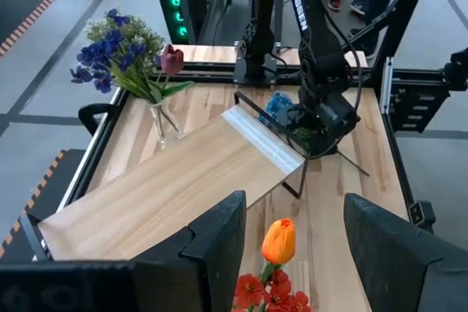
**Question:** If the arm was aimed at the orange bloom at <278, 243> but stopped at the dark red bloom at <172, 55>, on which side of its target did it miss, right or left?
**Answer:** Left.

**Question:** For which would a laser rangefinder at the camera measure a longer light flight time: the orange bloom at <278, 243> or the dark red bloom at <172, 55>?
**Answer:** The dark red bloom.

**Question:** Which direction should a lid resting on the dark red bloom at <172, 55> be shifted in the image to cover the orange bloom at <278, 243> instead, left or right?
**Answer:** Right.

